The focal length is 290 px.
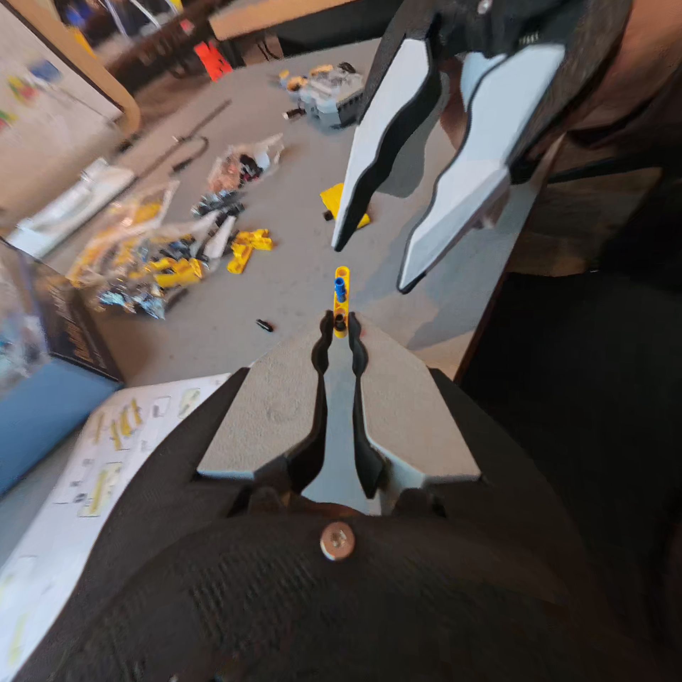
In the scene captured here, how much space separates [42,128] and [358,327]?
1.854ft

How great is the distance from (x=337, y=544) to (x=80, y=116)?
62.7 cm

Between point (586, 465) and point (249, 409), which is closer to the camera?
point (249, 409)

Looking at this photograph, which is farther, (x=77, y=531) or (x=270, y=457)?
(x=77, y=531)

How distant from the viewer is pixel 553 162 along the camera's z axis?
8.76 inches

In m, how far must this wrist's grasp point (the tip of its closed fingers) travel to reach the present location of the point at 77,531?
0.21

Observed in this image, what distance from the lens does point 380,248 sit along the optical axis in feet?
0.76

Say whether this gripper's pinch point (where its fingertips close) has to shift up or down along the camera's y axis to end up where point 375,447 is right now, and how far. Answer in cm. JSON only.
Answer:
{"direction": "down", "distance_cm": 4.1}

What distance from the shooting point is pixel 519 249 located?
993mm

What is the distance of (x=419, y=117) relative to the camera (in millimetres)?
145

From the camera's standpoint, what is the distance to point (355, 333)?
118 mm

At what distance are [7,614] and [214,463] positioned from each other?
0.703ft

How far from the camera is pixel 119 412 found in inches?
8.83

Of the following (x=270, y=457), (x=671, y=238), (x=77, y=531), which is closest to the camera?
(x=270, y=457)

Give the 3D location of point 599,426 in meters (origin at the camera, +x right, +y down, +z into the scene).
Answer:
(0.181, 0.060, 0.200)

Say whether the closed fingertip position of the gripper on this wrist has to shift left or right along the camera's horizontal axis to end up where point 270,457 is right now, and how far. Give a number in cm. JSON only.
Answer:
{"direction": "left", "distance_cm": 1.6}

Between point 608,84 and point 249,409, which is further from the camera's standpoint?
point 608,84

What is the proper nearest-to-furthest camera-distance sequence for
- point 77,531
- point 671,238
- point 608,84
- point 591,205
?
point 608,84
point 77,531
point 671,238
point 591,205

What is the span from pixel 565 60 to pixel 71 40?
650mm

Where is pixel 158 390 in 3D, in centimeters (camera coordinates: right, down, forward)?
(-14.3, 3.9, 22.4)

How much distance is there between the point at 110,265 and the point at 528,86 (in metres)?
0.44

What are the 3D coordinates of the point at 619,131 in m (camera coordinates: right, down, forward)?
(0.164, -0.123, 0.168)

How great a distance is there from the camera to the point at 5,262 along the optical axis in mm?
299

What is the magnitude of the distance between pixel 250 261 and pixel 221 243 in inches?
1.43

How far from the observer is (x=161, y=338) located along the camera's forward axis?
257 mm

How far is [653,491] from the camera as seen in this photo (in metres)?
0.18

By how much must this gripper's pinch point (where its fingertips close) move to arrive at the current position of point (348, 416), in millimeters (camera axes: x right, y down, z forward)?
(5, 60, 17)
